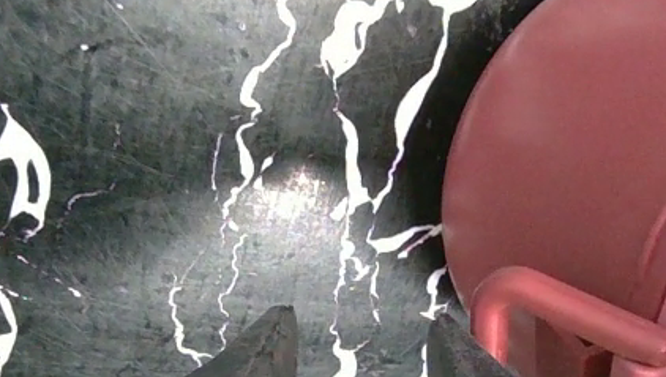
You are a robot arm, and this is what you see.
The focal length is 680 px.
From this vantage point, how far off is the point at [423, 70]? 19.9 centimeters
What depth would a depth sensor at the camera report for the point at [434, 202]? 21.5 centimeters
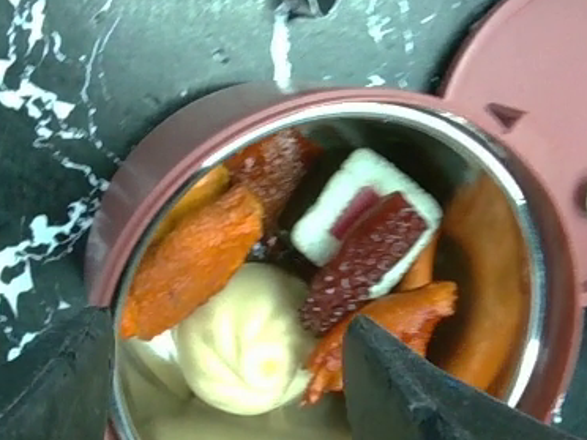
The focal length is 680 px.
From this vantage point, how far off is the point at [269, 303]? 24.4 centimeters
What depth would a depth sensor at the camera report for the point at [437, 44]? 27.9 centimeters
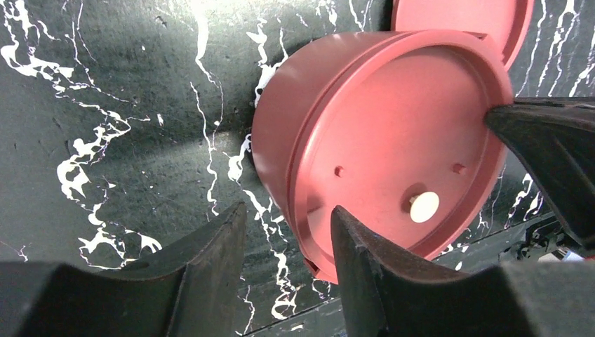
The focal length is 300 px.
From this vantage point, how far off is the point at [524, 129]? 16.0 centimeters
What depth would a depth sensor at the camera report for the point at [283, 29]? 20.6 centimeters
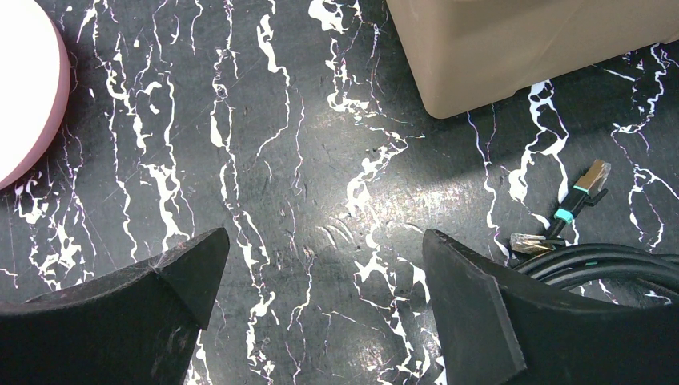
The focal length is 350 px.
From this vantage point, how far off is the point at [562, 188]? 22.1 centimeters
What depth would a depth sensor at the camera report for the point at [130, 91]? 30.0 centimeters
